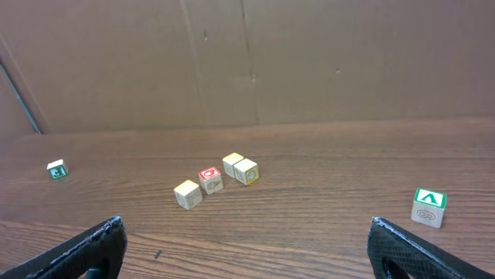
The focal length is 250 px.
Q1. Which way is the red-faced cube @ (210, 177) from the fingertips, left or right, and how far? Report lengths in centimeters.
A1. left 5.9

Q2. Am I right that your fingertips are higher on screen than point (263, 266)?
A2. yes

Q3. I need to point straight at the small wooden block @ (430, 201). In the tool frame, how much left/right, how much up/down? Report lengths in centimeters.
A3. right 21.9 / down 11.9

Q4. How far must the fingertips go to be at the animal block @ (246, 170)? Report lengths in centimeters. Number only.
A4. 32.4

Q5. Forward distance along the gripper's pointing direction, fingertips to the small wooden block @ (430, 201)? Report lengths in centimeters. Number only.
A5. 16.8

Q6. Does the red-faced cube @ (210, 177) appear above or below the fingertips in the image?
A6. above

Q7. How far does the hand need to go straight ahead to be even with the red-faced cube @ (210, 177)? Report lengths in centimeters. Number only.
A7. 27.8

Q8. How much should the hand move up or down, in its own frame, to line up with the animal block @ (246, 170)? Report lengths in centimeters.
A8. down 15.1

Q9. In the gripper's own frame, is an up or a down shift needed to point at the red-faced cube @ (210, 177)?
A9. down

